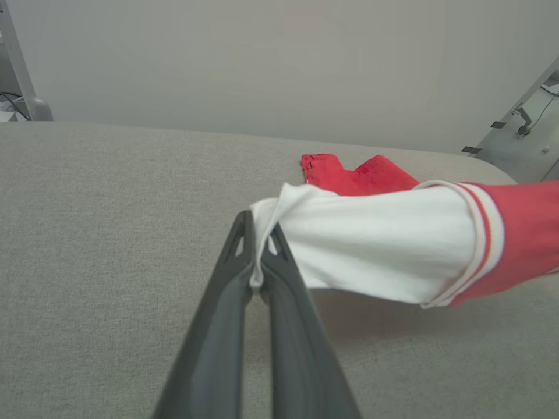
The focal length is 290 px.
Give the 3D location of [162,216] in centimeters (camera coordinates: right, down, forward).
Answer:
(-13.5, 0.8, 31.4)

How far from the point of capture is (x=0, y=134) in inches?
13.32

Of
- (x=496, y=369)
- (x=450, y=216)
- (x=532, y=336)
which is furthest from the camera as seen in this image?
(x=532, y=336)

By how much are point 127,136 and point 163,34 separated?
25.9cm

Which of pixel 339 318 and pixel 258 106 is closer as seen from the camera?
pixel 339 318

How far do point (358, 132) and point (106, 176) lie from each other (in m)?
0.635

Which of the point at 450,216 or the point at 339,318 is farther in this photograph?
the point at 339,318

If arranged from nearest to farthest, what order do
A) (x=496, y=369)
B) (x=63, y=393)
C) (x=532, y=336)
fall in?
(x=63, y=393) → (x=496, y=369) → (x=532, y=336)

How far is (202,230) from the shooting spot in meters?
0.318

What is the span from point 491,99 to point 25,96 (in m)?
1.116

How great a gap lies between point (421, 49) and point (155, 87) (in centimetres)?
58.0

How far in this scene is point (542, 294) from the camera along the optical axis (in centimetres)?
43.0

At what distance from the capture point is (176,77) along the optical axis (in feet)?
1.909

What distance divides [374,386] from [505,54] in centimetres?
76.6

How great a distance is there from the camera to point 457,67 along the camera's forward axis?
0.674 m

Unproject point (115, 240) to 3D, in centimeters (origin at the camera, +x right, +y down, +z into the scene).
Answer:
(-17.1, 3.3, 27.9)

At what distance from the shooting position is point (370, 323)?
1.024 feet

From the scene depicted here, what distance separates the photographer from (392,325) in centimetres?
31.9

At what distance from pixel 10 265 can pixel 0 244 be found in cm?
2.9

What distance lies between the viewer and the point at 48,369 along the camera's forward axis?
20.0 centimetres

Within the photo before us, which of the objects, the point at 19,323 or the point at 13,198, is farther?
the point at 13,198

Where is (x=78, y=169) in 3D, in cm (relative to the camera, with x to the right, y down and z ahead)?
(-25.1, -5.1, 32.6)

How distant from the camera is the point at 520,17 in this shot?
603 mm
